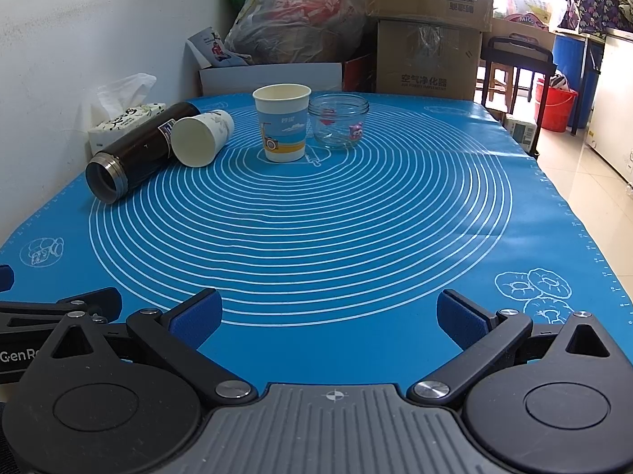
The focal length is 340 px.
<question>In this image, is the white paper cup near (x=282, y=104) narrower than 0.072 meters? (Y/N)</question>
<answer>Y</answer>
